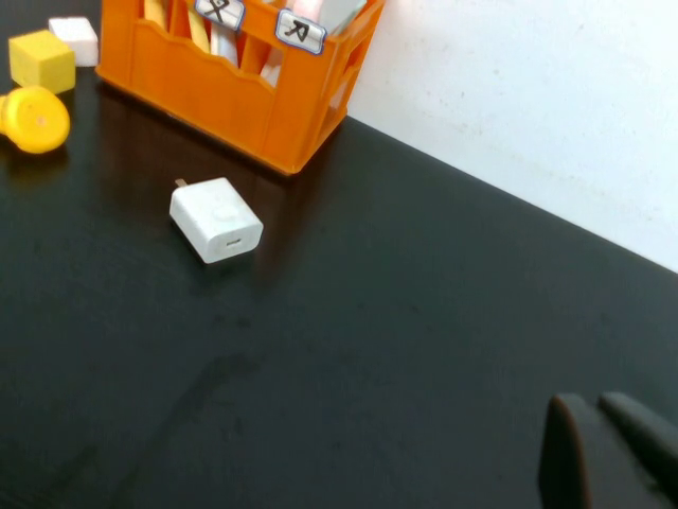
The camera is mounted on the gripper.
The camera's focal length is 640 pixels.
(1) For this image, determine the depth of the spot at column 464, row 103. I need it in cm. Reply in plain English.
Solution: About 61.4 centimeters from the camera.
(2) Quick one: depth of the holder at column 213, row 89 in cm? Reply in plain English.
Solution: Its depth is about 52.7 centimeters.
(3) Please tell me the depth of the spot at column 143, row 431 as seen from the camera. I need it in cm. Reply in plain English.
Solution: The spot at column 143, row 431 sits about 36.8 centimeters away.
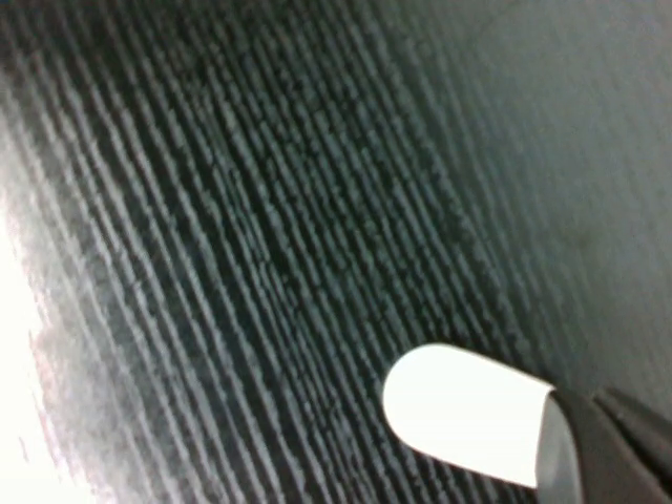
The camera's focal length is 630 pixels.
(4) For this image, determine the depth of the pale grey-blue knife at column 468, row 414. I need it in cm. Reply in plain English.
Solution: About 14.0 centimeters from the camera.
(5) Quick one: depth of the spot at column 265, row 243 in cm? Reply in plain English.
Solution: Its depth is about 14.6 centimeters.
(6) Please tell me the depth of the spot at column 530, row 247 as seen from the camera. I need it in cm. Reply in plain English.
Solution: The spot at column 530, row 247 sits about 14.5 centimeters away.
